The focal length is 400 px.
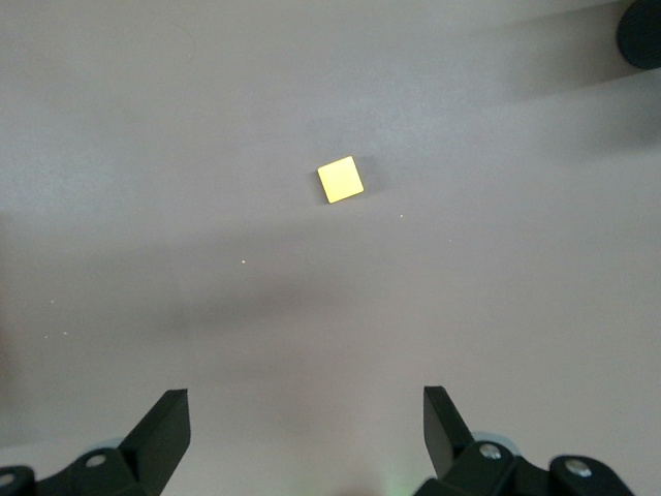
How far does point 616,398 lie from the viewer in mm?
636

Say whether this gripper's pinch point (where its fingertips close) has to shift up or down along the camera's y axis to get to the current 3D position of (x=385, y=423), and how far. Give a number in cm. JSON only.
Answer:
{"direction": "down", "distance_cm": 22.5}

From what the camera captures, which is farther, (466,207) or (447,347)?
(447,347)

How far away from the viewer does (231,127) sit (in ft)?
1.86

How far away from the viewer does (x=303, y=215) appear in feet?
1.94

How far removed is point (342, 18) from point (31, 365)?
2.354 feet

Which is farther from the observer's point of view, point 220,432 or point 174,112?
point 220,432

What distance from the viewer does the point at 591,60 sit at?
0.54 m

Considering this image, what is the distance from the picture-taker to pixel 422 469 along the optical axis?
0.67m

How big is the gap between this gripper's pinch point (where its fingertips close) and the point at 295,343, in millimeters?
475

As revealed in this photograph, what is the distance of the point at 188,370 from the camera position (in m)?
0.64

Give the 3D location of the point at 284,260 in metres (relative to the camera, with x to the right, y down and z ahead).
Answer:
(-0.073, 0.017, 0.603)

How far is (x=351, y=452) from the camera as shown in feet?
2.18

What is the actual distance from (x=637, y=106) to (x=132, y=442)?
27.50 inches

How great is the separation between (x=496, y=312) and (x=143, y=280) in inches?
21.48

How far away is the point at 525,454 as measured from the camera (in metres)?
0.66

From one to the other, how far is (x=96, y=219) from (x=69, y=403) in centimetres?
31.6

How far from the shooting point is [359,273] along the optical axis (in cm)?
60.5

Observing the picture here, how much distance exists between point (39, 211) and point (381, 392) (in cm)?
59.5

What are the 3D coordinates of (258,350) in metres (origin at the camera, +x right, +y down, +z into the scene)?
(-0.118, 0.160, 0.631)

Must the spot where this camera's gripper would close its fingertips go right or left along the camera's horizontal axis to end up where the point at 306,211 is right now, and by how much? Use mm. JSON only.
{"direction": "left", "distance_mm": 29}

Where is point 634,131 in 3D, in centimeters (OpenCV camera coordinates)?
(42.5, -16.6, 55.7)

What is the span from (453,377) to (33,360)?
2.226 feet

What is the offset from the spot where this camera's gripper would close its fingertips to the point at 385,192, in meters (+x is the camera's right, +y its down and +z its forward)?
(0.087, -0.142, 0.418)
